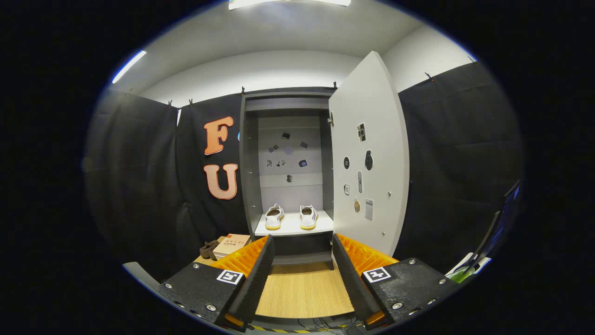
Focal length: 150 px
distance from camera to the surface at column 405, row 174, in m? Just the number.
0.192
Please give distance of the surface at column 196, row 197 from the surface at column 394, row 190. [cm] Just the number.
123.7
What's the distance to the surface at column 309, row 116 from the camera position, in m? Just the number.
0.828
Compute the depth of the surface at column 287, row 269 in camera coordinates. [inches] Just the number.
25.2
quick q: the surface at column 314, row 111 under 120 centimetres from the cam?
Yes
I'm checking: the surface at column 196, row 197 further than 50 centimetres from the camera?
Yes
